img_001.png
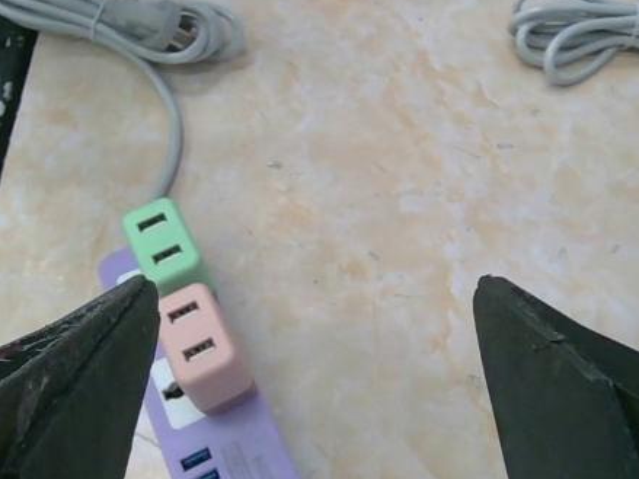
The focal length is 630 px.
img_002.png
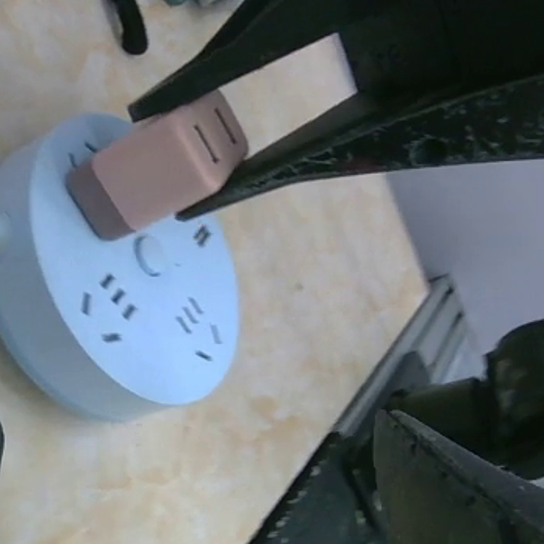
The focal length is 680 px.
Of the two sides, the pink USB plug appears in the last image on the left.
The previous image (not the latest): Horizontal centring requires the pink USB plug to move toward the right.
